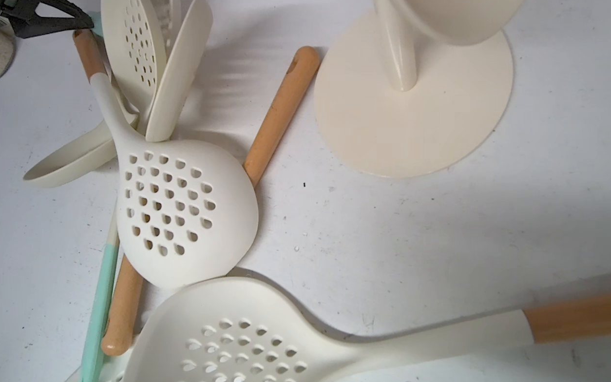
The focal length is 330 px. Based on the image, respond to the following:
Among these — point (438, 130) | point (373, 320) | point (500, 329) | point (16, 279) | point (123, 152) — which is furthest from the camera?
point (16, 279)

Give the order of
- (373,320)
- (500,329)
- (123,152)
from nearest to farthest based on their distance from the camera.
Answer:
(500,329) → (373,320) → (123,152)

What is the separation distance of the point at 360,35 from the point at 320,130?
80 mm

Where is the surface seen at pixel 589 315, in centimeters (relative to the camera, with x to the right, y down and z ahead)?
(14.3, 5.9, 15.7)

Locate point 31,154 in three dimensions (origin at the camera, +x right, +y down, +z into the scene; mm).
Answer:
(-311, -38, 387)

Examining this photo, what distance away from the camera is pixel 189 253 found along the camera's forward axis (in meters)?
0.241

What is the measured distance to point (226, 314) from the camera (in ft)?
0.748

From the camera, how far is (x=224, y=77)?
0.315m

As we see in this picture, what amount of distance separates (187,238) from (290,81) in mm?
136

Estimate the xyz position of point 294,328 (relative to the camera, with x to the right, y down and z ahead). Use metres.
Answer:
(-0.007, 0.087, 0.216)

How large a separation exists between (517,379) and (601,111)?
15.7 cm

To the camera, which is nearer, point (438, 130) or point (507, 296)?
point (507, 296)

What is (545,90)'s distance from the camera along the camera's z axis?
0.692ft

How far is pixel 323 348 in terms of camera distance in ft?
0.672

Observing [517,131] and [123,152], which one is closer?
[517,131]

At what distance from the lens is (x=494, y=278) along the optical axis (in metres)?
0.189

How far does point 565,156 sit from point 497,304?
94mm

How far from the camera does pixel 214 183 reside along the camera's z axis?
24.6 centimetres

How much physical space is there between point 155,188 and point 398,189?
18.1 centimetres

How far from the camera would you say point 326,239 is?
0.233 metres

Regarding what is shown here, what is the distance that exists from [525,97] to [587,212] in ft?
0.253

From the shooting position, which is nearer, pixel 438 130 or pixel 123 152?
pixel 438 130

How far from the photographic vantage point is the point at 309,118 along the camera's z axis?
26.7 centimetres
